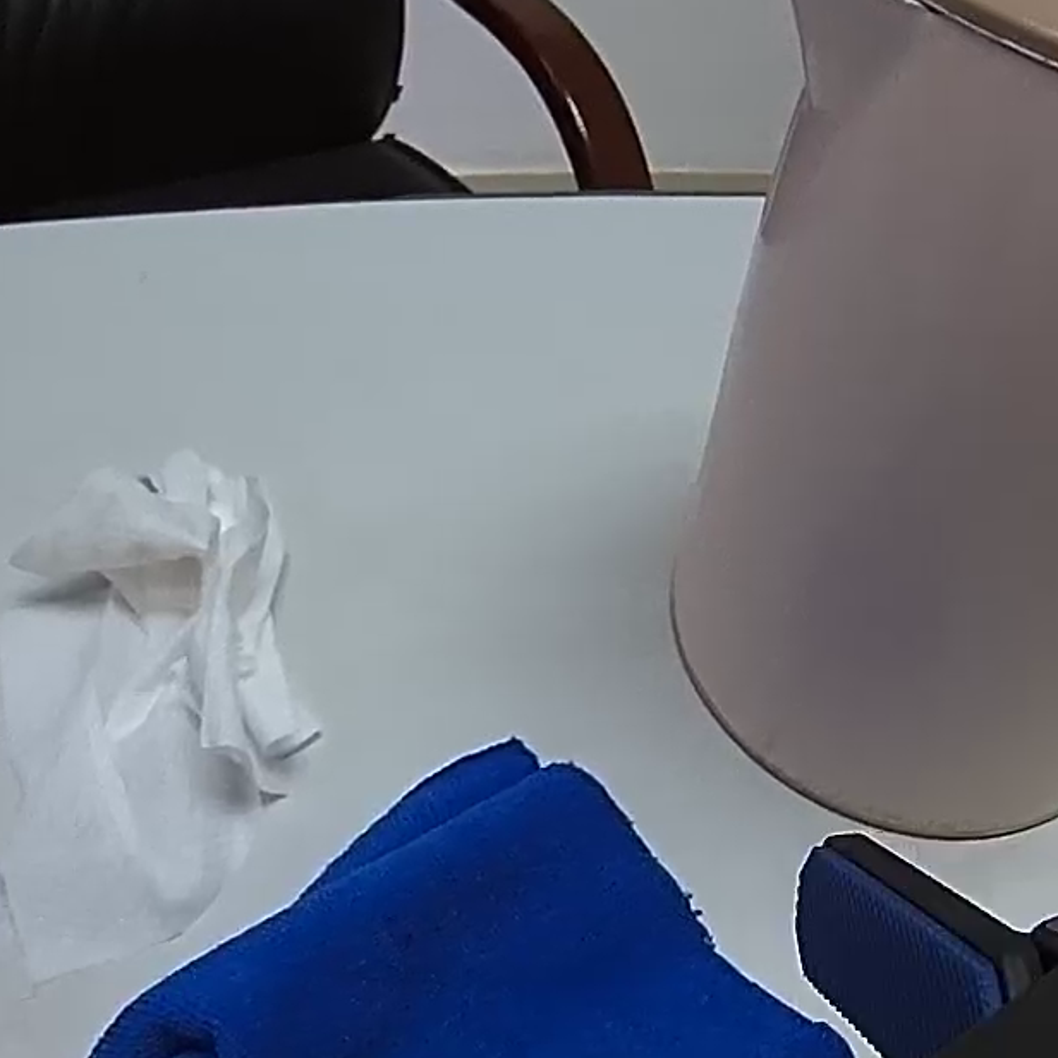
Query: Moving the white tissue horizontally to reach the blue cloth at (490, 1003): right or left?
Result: right
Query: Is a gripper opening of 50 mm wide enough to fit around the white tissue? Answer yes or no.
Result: No
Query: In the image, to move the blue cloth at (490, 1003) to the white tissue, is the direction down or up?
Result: up
